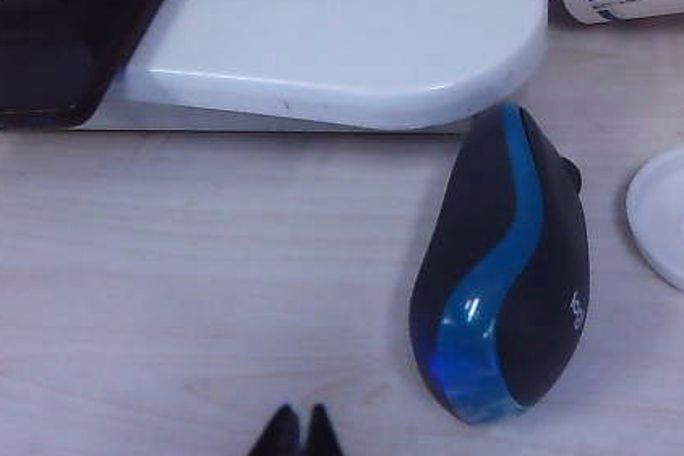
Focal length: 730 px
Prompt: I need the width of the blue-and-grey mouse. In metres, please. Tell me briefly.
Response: Somewhere near 0.046 m.

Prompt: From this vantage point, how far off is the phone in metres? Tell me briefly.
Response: About 0.272 m from the camera.

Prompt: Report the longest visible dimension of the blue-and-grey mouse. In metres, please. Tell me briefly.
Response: Around 0.083 m long.

